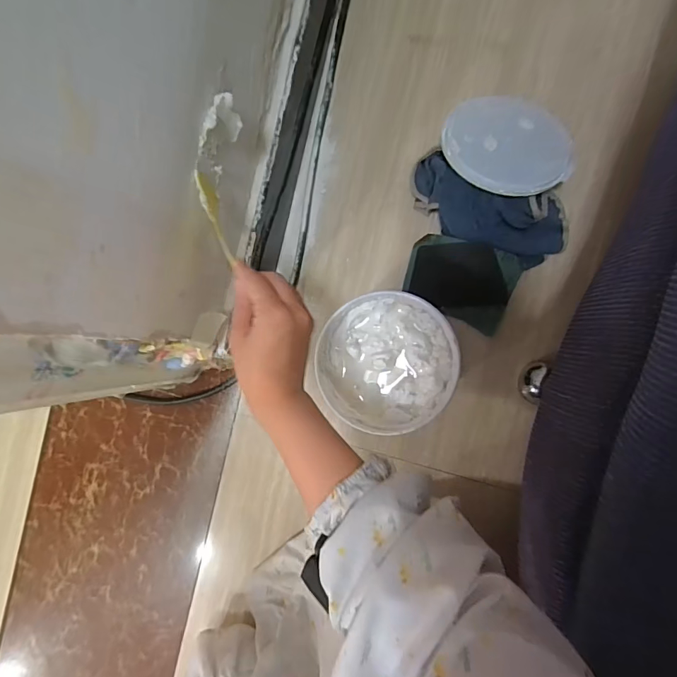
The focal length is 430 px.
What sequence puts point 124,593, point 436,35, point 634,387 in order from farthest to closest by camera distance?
point 124,593
point 436,35
point 634,387

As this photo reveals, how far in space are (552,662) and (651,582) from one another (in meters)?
0.08

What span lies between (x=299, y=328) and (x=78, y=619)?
637 millimetres

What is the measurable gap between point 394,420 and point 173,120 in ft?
1.20

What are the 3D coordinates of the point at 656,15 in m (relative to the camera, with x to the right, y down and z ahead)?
(0.390, -0.396, 0.531)

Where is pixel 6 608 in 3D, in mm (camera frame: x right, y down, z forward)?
(-514, 417, 671)

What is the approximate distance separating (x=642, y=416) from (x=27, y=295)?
386 millimetres

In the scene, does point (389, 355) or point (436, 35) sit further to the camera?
point (436, 35)

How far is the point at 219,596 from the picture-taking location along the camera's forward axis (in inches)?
24.35

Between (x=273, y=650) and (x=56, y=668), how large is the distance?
397mm

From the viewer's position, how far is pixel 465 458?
1.890 feet

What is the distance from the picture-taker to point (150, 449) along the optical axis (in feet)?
2.11

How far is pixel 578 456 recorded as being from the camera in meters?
0.34

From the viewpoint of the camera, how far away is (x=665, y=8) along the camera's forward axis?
1.733 ft

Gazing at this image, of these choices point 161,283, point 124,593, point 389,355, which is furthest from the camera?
point 124,593

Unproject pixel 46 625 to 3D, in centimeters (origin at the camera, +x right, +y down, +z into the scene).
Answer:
(-44.4, 43.6, 65.9)

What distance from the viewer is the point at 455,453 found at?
58.0 centimetres

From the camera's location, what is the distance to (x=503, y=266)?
1.727 ft

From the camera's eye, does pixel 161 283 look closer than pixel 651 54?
Yes

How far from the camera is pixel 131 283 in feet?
1.13

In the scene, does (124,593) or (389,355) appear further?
(124,593)

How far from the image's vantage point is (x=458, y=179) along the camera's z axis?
20.42 inches

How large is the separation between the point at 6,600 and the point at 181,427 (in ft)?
1.29
